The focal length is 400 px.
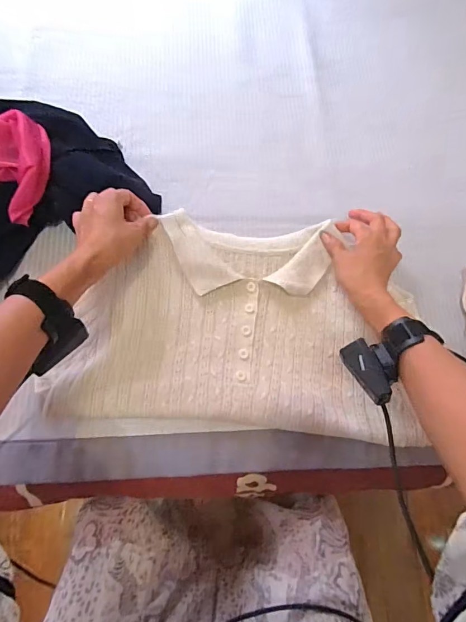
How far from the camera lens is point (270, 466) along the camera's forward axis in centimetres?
49.5

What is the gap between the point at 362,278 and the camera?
1.532ft

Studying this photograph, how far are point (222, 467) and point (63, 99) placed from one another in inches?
23.39

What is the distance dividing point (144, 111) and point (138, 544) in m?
0.621

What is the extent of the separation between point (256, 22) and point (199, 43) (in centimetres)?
11.4

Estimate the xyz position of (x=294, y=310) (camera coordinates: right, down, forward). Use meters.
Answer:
(0.082, 0.000, 0.538)

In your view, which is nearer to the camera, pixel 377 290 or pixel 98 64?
pixel 377 290

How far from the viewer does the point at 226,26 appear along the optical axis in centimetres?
72.0

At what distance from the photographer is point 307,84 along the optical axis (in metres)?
0.688

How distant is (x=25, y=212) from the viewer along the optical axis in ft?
1.652

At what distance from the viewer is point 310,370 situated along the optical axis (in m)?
0.513

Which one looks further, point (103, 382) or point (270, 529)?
point (270, 529)

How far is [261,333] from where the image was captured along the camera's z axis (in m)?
0.522

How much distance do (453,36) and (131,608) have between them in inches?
40.83

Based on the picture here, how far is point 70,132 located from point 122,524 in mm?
504

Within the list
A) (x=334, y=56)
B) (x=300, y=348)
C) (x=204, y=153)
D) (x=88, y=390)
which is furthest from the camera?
(x=334, y=56)

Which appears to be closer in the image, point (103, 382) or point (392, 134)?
point (103, 382)

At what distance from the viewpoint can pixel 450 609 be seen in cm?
27.2

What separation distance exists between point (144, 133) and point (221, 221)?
19.3cm

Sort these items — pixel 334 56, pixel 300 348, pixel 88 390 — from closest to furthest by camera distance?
pixel 88 390
pixel 300 348
pixel 334 56

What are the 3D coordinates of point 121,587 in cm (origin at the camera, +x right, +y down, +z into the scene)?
(-12.1, 30.0, 43.4)

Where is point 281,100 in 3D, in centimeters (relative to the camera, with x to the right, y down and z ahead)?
(8.2, -35.1, 66.8)

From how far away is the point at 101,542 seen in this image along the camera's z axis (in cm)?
45.8
